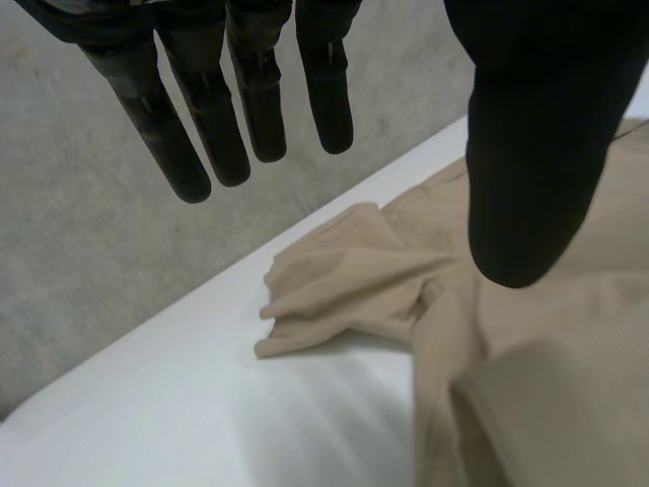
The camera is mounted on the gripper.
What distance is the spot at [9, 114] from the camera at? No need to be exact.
Roughly 0.53 meters
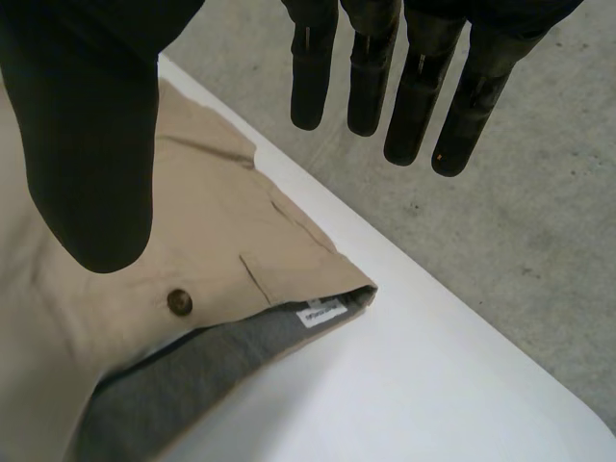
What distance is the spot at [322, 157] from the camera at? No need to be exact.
Roughly 0.73 meters
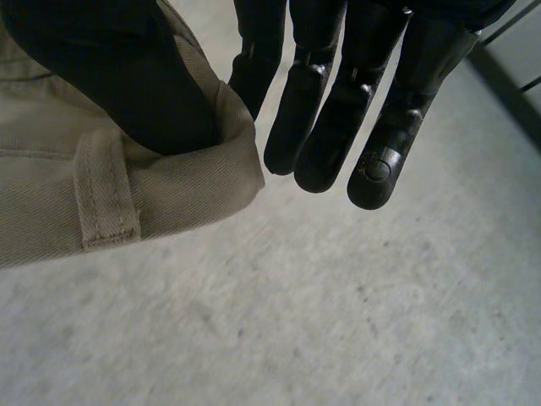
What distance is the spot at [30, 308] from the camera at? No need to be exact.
Roughly 0.45 meters
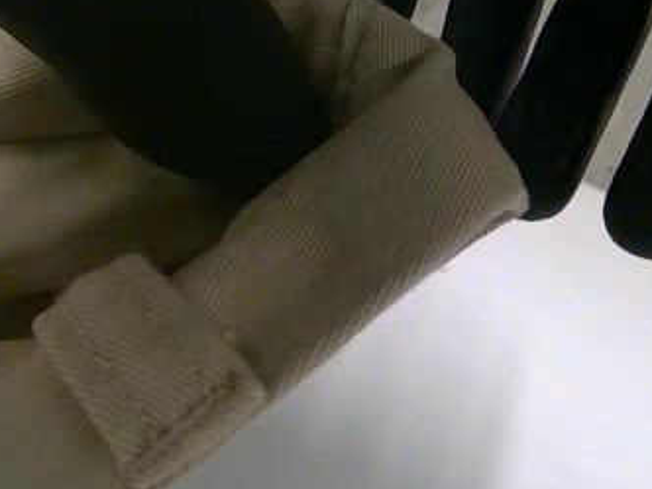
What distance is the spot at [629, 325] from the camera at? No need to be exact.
Roughly 0.40 meters
